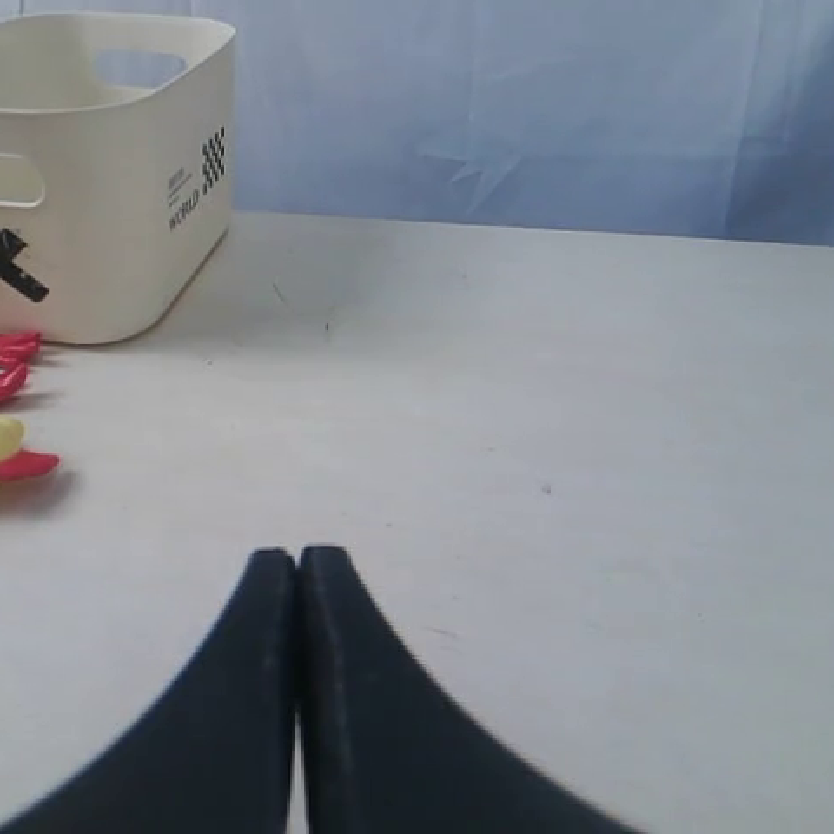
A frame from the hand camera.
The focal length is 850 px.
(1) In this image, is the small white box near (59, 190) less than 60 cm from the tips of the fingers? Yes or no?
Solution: yes
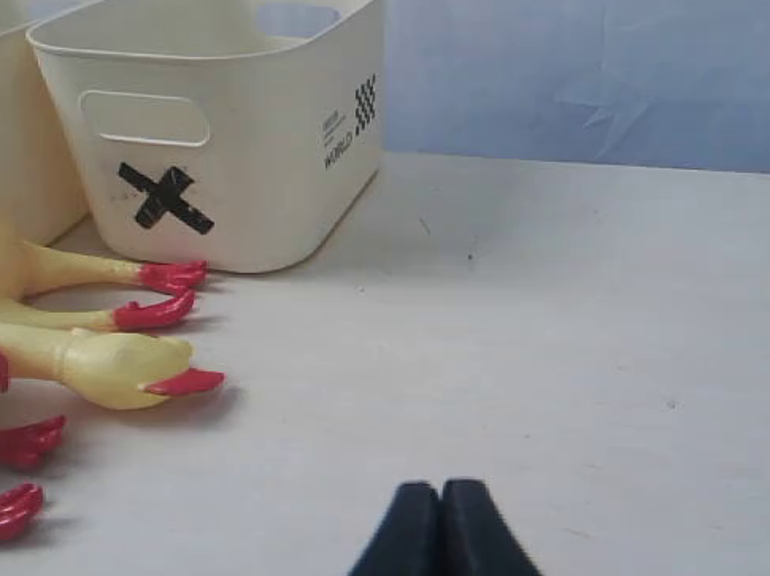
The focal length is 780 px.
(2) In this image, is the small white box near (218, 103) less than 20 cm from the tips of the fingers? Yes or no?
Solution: no
